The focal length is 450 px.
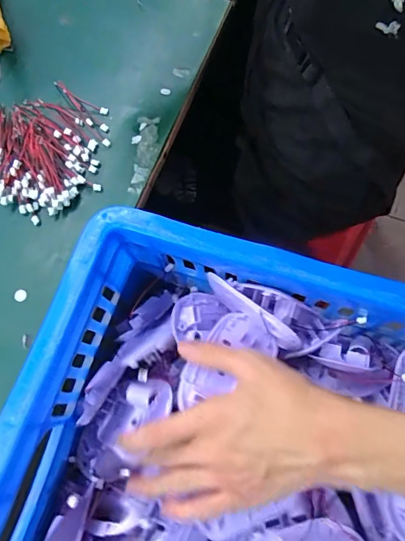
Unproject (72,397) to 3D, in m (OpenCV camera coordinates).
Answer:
(-0.110, 0.105, 0.395)

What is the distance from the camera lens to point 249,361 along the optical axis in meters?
0.34

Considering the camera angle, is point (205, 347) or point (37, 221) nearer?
point (205, 347)

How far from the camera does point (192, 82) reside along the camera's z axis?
0.46 meters

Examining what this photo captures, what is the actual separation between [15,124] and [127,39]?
155mm

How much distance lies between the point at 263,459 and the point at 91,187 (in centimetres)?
27.6

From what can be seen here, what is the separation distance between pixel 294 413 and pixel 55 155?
312 mm

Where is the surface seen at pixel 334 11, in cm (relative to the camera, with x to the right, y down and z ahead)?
(10.4, -20.3, 33.1)

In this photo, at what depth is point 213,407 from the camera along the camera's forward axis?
33.4 centimetres

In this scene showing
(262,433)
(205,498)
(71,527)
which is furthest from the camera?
(71,527)

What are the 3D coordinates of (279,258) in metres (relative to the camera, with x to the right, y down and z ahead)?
(0.056, -0.010, 0.326)

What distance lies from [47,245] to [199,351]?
174 millimetres

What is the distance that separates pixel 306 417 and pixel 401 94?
267 mm

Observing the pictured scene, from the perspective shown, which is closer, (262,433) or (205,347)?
(262,433)

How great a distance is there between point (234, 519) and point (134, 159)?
31.8cm

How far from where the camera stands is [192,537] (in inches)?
15.78

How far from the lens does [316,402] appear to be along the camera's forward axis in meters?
0.31

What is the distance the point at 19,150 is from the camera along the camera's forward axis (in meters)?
0.43

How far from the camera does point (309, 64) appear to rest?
42.8 cm

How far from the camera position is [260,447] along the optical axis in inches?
12.29

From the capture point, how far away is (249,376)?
1.106 feet

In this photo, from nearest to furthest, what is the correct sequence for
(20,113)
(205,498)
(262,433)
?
(262,433) < (205,498) < (20,113)

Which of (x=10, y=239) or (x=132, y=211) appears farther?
(x=10, y=239)
